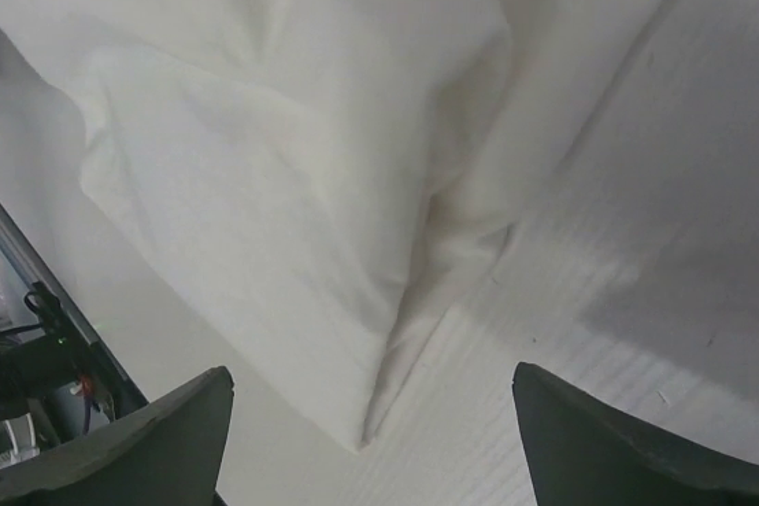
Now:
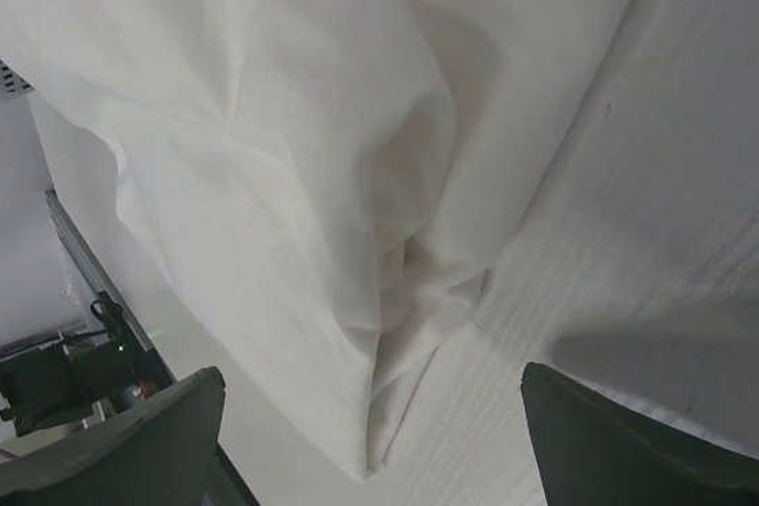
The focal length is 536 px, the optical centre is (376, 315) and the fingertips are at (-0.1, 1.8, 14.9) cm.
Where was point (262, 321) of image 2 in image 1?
[267, 286]
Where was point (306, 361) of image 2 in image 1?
[315, 324]
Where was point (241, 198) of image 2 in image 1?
[258, 153]
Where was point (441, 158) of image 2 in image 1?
[489, 103]
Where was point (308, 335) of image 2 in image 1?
[323, 295]
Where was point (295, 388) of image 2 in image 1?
[296, 356]
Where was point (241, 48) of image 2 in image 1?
out of view
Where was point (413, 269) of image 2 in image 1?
[433, 226]
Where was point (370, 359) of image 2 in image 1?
[392, 315]
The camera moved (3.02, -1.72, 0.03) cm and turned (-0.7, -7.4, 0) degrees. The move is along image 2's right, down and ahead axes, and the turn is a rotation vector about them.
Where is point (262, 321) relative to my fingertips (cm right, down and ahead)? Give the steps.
Same point in image 1: (267, 286)
Lens distortion: small
Corrected for the turn = (267, 286) rotated by (0.7, 7.4, 0) degrees = (338, 280)
Disparity in x = 338 - 262 = 76 px
Pixels from centre = 338 - 376 = -38 px
Depth = (focal length * move right - pixels from centre * move ahead) / disparity = (536 * 3.02 - (-38) * 0.03) / 76 = (1618.72 - (-1.14)) / 76 = 1619.86 / 76 = 21.3 cm
Right of the camera = (x - centre x) * depth / focal length = (262 - 376) * 21.3 / 536 = -4.5 cm
Down from the camera = (y - centre y) * depth / focal length = (321 - 315) * 21.3 / 536 = 0.2 cm
Offset = (right, down, depth) - fingertips = (-4.5, 0.2, 21.3) - (-0.1, 1.8, 14.9) = (-4.4, -1.6, 6.4) cm
Between the fingers? no
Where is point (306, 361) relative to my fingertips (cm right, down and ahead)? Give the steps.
Same point in image 1: (315, 324)
Lens distortion: small
Corrected for the turn = (315, 324) rotated by (0.7, 7.4, 0) degrees = (384, 317)
Disparity in x = 384 - 306 = 78 px
Pixels from centre = 384 - 376 = 8 px
Depth = (focal length * move right - pixels from centre * move ahead) / disparity = (536 * 3.02 - 8 * 0.03) / 78 = (1618.72 - 0.24) / 78 = 1618.48 / 78 = 20.7 cm
Right of the camera = (x - centre x) * depth / focal length = (306 - 376) * 20.7 / 536 = -2.7 cm
Down from the camera = (y - centre y) * depth / focal length = (361 - 315) * 20.7 / 536 = 1.8 cm
Offset = (right, down, depth) - fingertips = (-2.7, 1.8, 20.7) - (-0.1, 1.8, 14.9) = (-2.6, 0.0, 5.8) cm
Between the fingers? no
